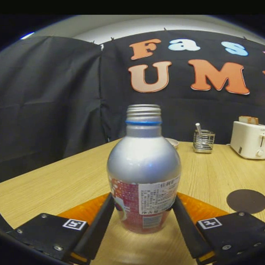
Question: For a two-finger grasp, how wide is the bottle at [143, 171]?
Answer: 6.5 cm, roughly.

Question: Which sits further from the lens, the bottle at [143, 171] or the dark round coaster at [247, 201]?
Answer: The dark round coaster is deeper.

